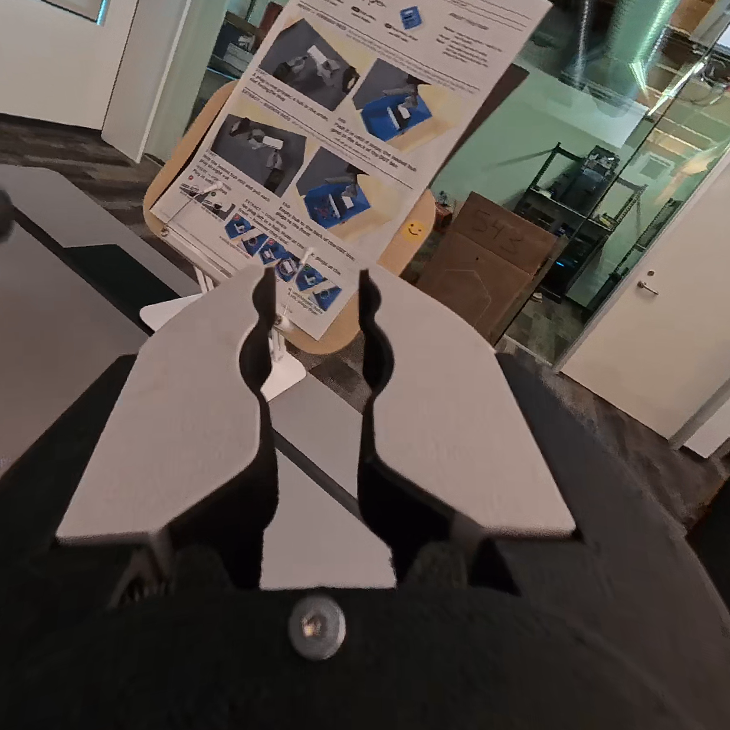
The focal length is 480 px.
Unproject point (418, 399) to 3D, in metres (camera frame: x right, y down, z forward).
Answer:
(0.009, 0.005, 0.087)

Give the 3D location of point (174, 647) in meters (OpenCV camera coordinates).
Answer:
(-0.020, 0.028, 0.052)

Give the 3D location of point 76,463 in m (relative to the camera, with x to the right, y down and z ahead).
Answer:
(-0.045, 0.014, 0.072)

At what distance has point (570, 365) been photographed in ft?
13.19

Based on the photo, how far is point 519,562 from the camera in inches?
2.60

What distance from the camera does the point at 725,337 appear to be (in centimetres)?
362.2

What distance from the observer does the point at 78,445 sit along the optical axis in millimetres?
74

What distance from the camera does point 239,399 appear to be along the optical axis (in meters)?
0.08

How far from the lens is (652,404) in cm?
393.5

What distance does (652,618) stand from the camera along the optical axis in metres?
0.06

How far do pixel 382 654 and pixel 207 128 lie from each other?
643 millimetres

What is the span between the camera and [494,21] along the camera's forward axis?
47.2cm

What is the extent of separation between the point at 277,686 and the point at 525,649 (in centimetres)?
2.5

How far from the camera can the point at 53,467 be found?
7.1cm

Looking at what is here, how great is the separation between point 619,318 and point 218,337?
13.758 feet
